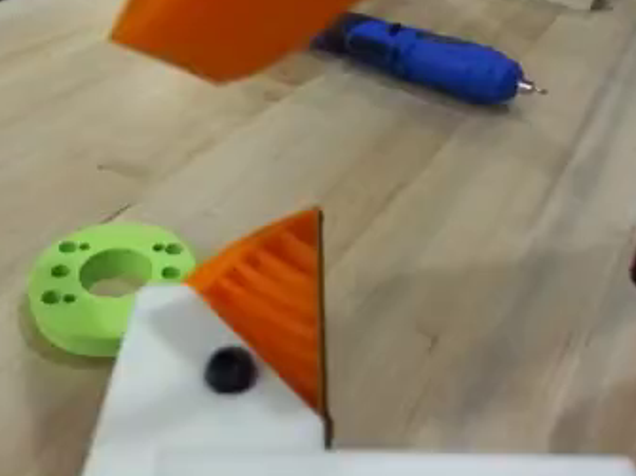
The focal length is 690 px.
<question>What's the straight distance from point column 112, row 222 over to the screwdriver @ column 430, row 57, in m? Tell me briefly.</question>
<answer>Estimated: 0.304 m.</answer>
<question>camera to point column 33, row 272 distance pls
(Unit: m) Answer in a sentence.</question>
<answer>I'd say 0.368 m.</answer>
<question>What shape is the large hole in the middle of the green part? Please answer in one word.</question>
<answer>Round</answer>
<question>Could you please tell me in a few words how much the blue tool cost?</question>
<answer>The photo can't show that.</answer>
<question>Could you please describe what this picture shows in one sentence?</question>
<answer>A gripper with orange fingers and a white body is above a wooden surface, with a green ring-shaped part and a blue tool lying on it.</answer>
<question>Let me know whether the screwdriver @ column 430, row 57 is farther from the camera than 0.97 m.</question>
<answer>no</answer>
